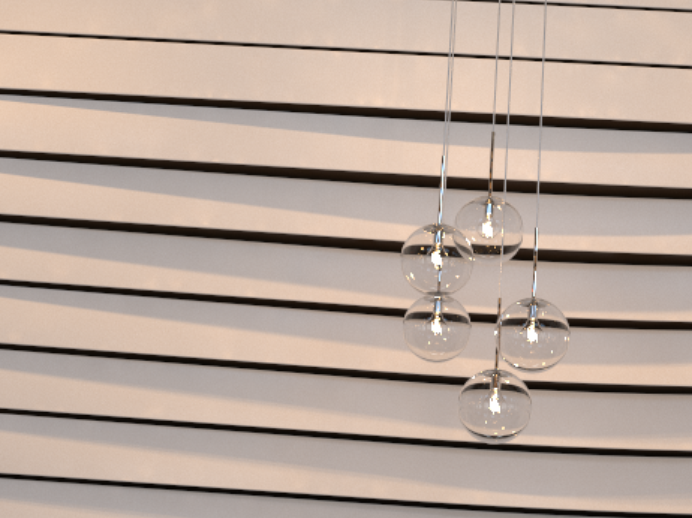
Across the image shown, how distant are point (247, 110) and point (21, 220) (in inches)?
29.0

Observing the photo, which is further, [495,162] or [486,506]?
[486,506]

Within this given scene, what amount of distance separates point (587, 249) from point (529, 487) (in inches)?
30.0

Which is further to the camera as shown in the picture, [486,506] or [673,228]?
[486,506]

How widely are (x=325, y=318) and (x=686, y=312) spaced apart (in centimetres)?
107

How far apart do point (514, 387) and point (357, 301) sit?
1.05 m

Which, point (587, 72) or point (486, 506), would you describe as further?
point (486, 506)

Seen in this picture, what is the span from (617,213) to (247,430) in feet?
4.24

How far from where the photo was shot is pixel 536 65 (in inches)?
151

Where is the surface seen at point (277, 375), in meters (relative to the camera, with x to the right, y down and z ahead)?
(-0.20, 0.35, 3.96)

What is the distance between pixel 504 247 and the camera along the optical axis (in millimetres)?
3078

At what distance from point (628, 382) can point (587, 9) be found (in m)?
1.11

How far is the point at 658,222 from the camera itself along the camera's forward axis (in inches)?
150

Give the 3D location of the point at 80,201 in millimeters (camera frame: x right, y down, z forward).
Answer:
(-759, -165, 3912)

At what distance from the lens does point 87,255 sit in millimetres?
3929

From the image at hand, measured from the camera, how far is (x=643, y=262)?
12.8 ft

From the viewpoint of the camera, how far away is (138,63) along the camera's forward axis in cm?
393

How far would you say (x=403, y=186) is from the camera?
154 inches

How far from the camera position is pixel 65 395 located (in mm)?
3903

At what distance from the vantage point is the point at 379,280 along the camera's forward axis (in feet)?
12.9

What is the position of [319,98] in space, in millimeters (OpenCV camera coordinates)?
(-73, -465, 3856)
